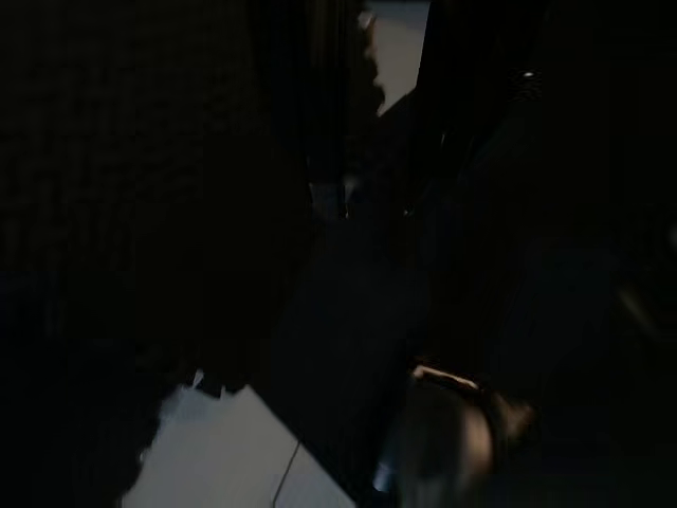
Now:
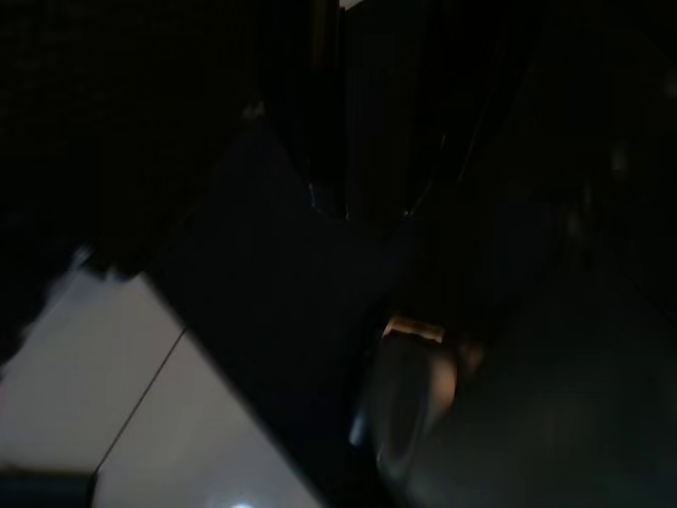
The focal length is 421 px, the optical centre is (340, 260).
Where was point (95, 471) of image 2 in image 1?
out of view
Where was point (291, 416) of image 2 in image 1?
out of view
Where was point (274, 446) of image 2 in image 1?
out of view
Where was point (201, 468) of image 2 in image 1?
out of view
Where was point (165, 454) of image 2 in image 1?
out of view
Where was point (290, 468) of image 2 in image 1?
out of view
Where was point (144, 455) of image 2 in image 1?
out of view
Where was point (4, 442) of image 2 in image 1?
out of view
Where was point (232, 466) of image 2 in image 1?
out of view
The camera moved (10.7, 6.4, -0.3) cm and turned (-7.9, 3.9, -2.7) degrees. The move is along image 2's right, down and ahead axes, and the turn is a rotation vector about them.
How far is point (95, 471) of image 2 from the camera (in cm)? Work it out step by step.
Same point in image 1: out of view, so can't triangulate
Depth ≈ 49.9 cm
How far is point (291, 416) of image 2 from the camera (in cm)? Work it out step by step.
Same point in image 1: out of view, so can't triangulate
Depth ≈ 53.9 cm
